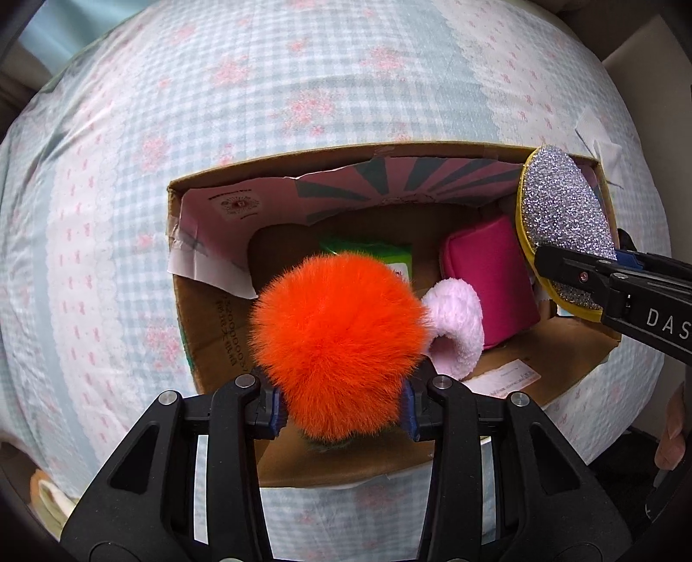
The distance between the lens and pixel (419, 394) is 2.8 inches.
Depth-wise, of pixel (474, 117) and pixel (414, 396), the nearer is pixel (414, 396).
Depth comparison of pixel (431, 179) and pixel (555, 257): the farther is pixel (431, 179).
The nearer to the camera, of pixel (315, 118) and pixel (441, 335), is pixel (441, 335).
